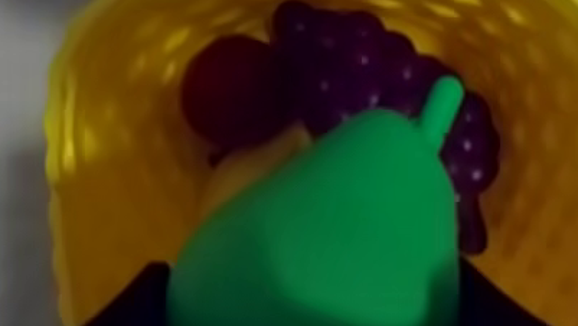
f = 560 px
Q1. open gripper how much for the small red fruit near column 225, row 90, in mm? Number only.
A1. 46

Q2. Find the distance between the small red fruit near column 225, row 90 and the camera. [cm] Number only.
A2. 24

